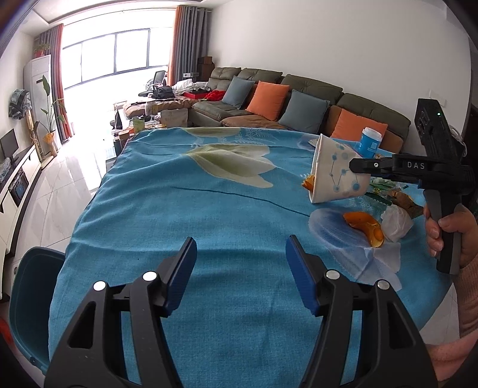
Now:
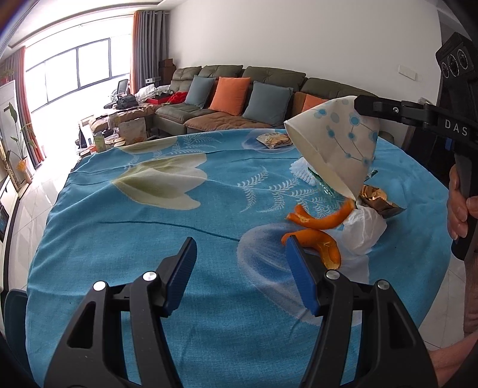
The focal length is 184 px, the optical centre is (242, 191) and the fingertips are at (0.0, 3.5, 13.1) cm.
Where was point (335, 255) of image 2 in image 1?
[379, 235]
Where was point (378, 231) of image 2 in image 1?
[407, 225]
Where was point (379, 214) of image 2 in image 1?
[408, 213]
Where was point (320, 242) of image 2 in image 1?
[369, 222]
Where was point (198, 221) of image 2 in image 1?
[274, 198]
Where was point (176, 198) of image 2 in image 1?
[250, 177]
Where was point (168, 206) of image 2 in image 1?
[245, 182]
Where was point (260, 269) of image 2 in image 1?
[327, 239]
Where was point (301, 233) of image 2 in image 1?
[354, 215]
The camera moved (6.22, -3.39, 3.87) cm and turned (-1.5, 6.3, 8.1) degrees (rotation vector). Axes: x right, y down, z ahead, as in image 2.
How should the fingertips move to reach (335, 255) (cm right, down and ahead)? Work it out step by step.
In image 1: (379, 235)
Lens distortion: large, but it has little effect on this depth
With the camera's turn undone = (379, 235) rotated by (1.5, -6.3, -8.1) degrees = (353, 210)
Disparity in y = 210 - 255 = -45 px
Pixels from centre = 210 - 191 = 19 px
Depth = (focal length * move down - pixels from centre * move ahead) / disparity = (184 * (-3.39) - 19 * 3.87) / (-45) = (-623.76 - 73.53) / (-45) = -697.29 / (-45) = 15.5 cm
Right of the camera: about 9.1 cm
Down from the camera: about 6.3 cm
Offset = (right, down, depth) - fingertips = (9.1, 6.3, 15.5) - (0.0, 3.5, 13.1) = (9.1, 2.8, 2.4) cm
Between the fingers? no
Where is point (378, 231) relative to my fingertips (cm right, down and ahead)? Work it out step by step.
In image 1: (407, 225)
Lens distortion: too large to triangulate
Depth: about 16.1 cm
Right of the camera: about 15.2 cm
Down from the camera: about 4.5 cm
Offset = (right, down, depth) - fingertips = (15.2, 4.5, 16.1) - (0.0, 3.5, 13.1) = (15.2, 1.0, 3.0) cm
Between the fingers? no
